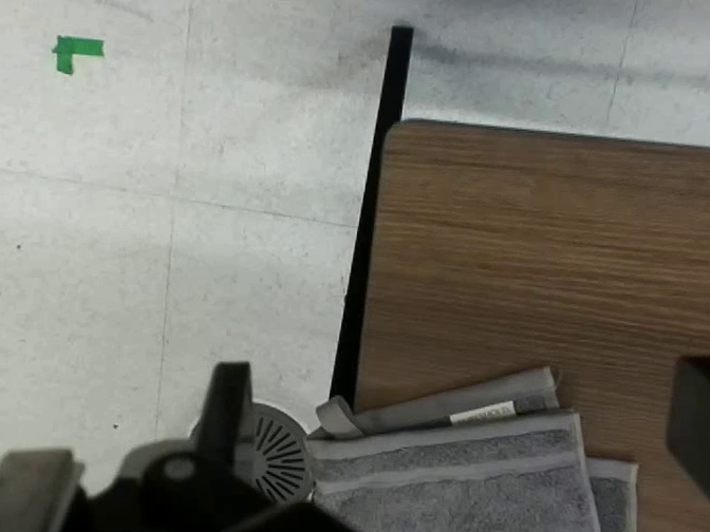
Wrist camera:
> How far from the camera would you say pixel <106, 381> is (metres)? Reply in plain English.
Pixel <106, 381> appears at a camera distance of 1.343 m.
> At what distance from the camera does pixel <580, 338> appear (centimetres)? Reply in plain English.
Relative to the camera, pixel <580, 338> sits at a depth of 47.6 cm.
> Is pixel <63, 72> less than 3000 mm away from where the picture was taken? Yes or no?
yes
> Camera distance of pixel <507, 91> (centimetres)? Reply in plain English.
The z-distance from the camera to pixel <507, 91> is 115.6 cm.
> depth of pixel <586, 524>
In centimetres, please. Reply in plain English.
The camera sees pixel <586, 524> at a depth of 47.3 cm.
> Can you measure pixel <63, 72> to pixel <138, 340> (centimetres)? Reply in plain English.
Pixel <63, 72> and pixel <138, 340> are 44.9 cm apart.
